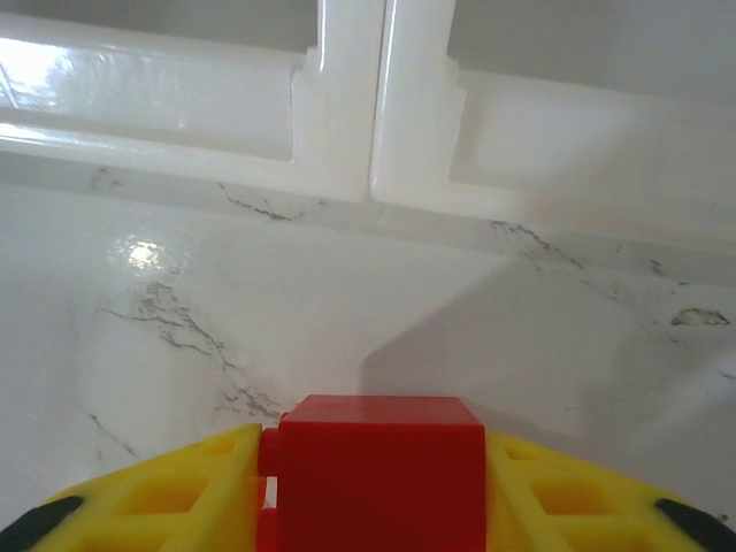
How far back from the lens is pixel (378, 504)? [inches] 3.3in
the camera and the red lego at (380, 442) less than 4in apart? yes
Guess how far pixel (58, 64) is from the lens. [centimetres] 8.5cm
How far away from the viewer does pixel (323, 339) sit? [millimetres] 121mm
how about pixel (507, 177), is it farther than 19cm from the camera no
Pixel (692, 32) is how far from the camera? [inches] 5.0in
